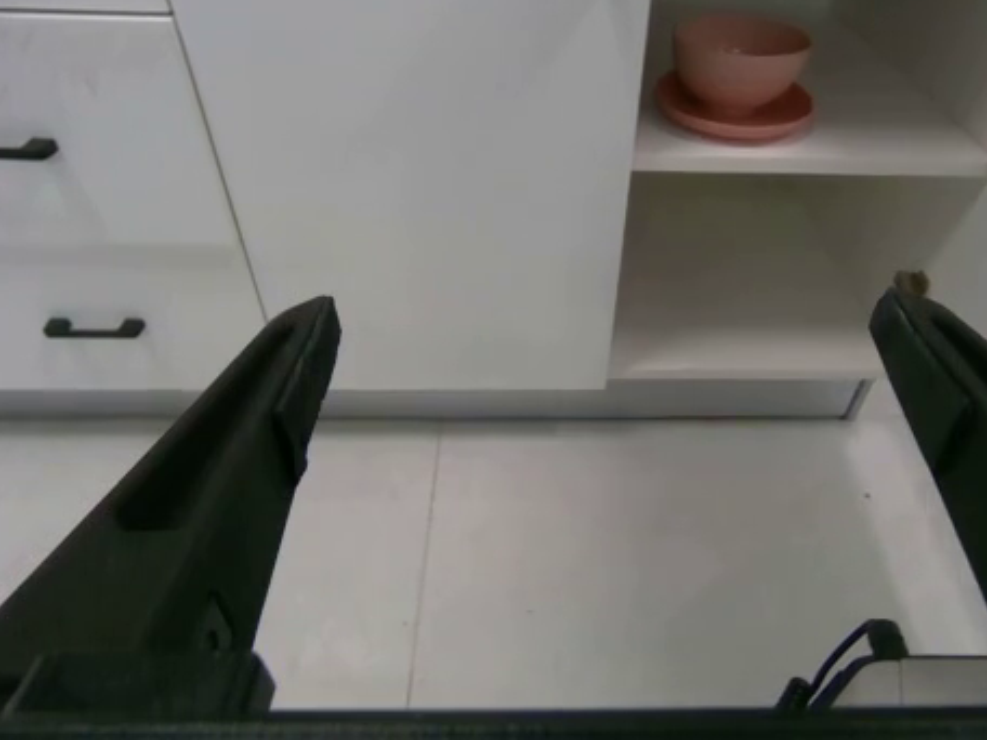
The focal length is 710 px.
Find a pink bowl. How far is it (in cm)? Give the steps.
Position in the image: (743, 76)
Opposite edges: (676, 65), (804, 65)
Apparent size = 804 − 676 = 128 px
True size ≈ 12.8 cm
Depth = focal length × true size / apparent size = 710 × 12.8 / 128 = 71.0 cm
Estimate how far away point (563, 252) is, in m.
0.740
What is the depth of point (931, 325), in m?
0.113
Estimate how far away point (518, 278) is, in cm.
75.8
